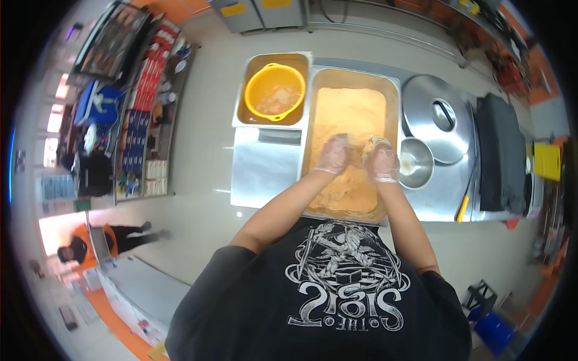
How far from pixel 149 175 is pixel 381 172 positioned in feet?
6.402

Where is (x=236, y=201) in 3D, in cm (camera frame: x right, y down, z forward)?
(-24.8, 7.9, 77.0)

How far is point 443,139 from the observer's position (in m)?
0.601

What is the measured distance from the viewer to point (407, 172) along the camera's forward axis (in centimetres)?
66.9

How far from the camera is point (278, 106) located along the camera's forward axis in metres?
0.638

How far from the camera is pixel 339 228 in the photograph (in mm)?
436

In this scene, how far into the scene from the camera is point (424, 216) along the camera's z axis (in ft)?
2.135

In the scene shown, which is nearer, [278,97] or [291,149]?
[278,97]

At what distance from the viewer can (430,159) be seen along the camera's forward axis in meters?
0.582

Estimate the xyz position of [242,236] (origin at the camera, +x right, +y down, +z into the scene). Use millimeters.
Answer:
(-117, 121, 400)

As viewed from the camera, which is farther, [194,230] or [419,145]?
[194,230]

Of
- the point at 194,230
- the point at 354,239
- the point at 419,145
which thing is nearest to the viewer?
the point at 354,239

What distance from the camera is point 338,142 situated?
1.516 ft

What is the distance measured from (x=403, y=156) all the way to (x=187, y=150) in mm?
1978

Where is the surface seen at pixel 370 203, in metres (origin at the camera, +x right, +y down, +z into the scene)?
(0.299, 0.079, 0.670)

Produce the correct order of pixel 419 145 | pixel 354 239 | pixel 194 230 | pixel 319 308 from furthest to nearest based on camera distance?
pixel 194 230 → pixel 419 145 → pixel 354 239 → pixel 319 308

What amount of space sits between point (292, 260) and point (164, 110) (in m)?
2.222

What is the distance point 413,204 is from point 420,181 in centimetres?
11.8

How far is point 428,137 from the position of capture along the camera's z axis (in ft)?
1.969

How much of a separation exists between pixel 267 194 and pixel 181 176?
154.8 cm

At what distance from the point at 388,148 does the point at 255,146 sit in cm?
51.0

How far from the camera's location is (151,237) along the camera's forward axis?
75.38 inches

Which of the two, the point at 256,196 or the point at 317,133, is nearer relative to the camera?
the point at 317,133
